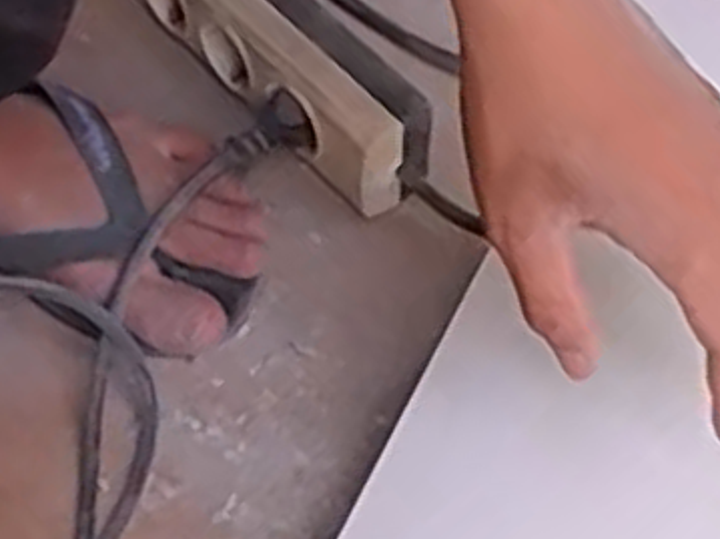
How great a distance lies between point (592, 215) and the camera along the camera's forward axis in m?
0.39

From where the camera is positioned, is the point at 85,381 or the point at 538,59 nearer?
the point at 538,59

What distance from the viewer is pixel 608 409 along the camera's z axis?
1.649ft

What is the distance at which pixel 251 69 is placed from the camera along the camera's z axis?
0.63 metres

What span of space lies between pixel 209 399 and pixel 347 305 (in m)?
0.08

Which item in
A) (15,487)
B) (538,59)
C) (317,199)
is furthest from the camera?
(317,199)

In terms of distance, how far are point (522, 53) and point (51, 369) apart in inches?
11.86

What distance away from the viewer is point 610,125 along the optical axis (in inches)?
15.08

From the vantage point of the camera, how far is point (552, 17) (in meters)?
0.37

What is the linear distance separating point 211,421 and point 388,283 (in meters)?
0.11

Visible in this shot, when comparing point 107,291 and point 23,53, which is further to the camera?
point 107,291

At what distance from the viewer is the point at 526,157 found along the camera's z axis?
386mm

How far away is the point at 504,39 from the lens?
37.9 cm

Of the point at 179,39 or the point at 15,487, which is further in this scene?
the point at 179,39

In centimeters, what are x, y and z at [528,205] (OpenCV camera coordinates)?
(5.1, -1.9, 39.0)

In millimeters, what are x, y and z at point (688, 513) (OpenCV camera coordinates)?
(124, 92, 483)

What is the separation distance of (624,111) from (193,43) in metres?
0.34

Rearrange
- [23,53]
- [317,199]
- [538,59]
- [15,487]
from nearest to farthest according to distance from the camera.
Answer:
[538,59] < [23,53] < [15,487] < [317,199]

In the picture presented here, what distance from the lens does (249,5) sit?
0.62m

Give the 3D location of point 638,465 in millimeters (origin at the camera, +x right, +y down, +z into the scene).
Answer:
(107, 75, 492)

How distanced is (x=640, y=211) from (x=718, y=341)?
49mm

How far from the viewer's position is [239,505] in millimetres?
552

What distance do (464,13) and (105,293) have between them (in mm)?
246
